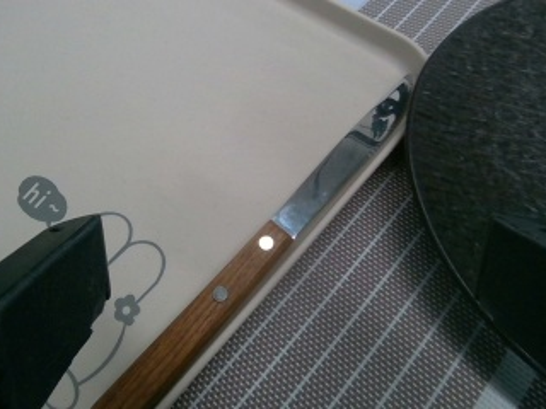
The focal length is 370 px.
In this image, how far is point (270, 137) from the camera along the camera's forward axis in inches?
7.33

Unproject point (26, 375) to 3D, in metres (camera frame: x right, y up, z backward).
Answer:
(-0.042, -0.029, -0.060)

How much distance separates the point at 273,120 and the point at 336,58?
53mm

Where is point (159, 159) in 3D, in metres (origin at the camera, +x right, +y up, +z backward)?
(-0.057, 0.023, -0.183)

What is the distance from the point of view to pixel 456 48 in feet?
0.585

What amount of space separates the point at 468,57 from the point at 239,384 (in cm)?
17.8

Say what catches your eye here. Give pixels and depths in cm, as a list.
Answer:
- knife [236,285]: 14.5 cm
- striped mat [338,339]: 14.8 cm

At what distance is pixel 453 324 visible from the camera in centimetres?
15.0

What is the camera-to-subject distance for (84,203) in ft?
0.573

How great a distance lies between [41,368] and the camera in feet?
0.211

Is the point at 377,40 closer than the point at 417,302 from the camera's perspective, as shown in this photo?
No

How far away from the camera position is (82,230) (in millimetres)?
79

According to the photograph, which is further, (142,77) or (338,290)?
(142,77)

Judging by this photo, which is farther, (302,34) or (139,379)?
(302,34)

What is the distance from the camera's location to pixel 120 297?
0.510 feet

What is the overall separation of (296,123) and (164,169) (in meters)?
0.070

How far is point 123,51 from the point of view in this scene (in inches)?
8.39
